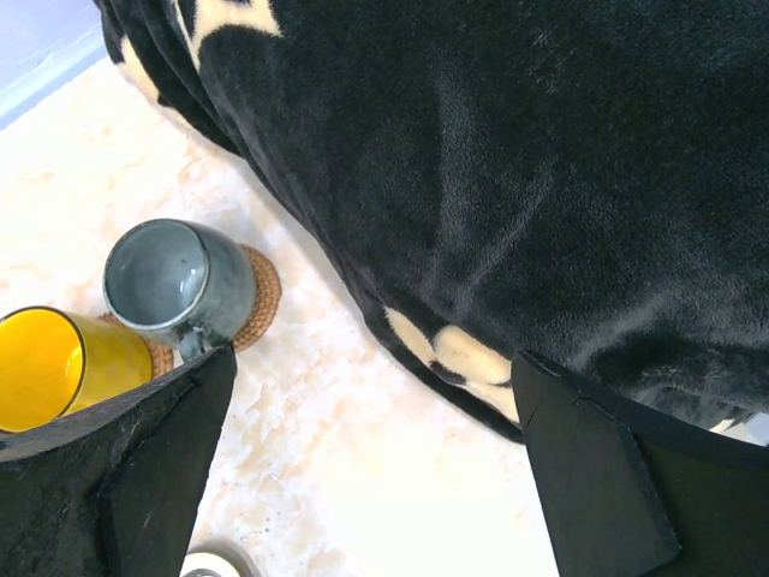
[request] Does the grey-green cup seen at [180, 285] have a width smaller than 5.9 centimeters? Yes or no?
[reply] no
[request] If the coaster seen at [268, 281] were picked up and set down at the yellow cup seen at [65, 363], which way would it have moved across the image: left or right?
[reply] left
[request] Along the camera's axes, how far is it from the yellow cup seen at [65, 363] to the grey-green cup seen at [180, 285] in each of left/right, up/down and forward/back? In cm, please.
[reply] right: 9.4 centimeters, up: 6.5 centimeters and forward: 0.8 centimeters
